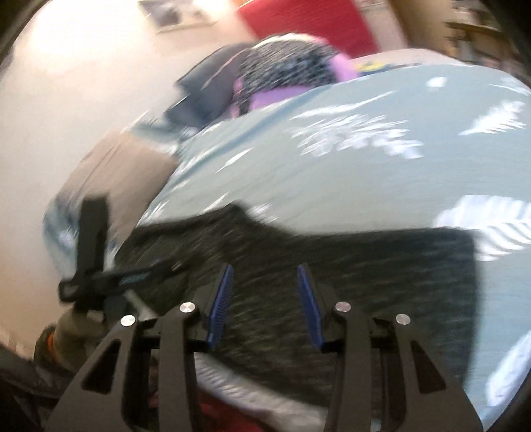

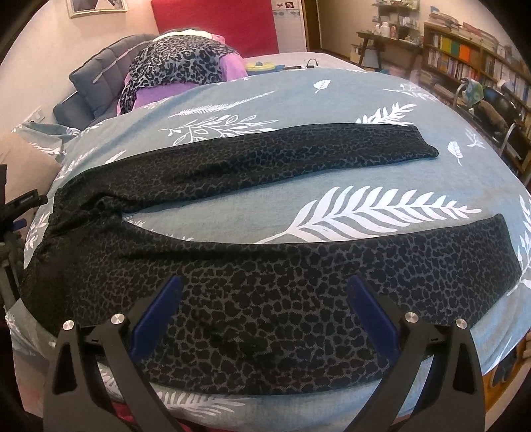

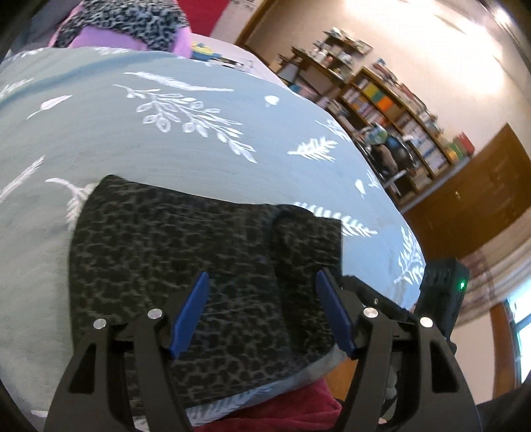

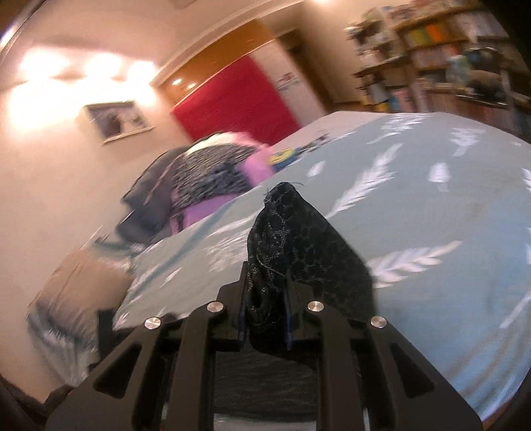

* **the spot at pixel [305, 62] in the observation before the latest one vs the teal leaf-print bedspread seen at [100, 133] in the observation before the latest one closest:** the teal leaf-print bedspread seen at [100, 133] in the observation before the latest one
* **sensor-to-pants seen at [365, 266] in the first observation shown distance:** 17.7 centimeters
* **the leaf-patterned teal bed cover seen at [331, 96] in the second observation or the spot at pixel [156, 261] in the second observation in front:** the spot at pixel [156, 261] in the second observation
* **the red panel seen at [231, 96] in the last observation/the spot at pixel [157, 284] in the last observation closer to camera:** the spot at pixel [157, 284] in the last observation
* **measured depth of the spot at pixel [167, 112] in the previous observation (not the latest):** 32.6 centimeters
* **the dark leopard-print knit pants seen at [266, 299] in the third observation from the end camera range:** 17.0 centimeters
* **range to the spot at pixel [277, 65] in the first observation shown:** 84.8 centimeters
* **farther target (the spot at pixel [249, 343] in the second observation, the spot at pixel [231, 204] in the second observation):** the spot at pixel [231, 204] in the second observation
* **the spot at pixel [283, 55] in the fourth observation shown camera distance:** 287.6 centimeters
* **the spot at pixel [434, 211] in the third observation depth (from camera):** 157.5 centimeters
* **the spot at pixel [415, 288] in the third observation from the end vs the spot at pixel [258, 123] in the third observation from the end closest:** the spot at pixel [415, 288] in the third observation from the end
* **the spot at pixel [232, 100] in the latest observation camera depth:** 298.0 centimeters
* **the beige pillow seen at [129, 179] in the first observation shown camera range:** 61.7 centimeters
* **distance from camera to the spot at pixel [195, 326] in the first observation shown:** 7.2 centimeters
